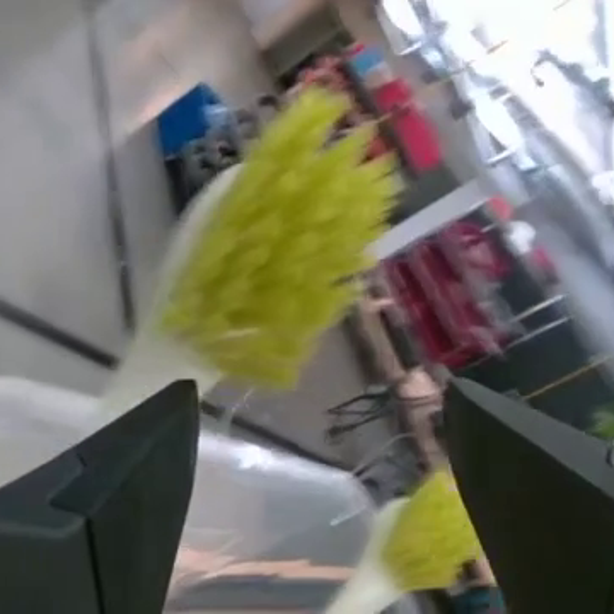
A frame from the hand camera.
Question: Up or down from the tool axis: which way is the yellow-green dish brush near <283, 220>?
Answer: up

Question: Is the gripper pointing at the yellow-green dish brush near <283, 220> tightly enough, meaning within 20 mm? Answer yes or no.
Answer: no

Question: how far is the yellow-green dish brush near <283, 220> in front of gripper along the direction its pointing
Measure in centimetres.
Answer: 1.8 cm

